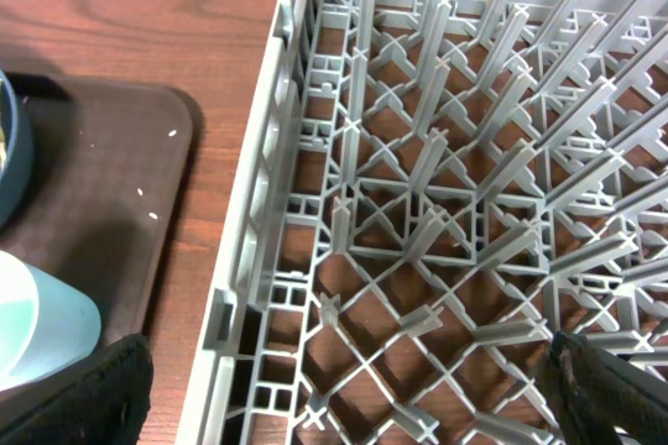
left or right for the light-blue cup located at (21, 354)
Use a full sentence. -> The side of the gripper that the light-blue cup located at (21, 354) is on is the left.
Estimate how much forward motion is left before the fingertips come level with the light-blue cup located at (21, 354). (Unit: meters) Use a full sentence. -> The fingertips would come level with the light-blue cup located at (21, 354) after a forward move of 0.078 m.
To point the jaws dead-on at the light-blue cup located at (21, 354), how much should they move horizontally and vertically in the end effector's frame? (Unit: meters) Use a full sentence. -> In the tool frame, pointing the fingers straight at the light-blue cup located at (21, 354) calls for a shift of 0.159 m to the left and 0.071 m down.
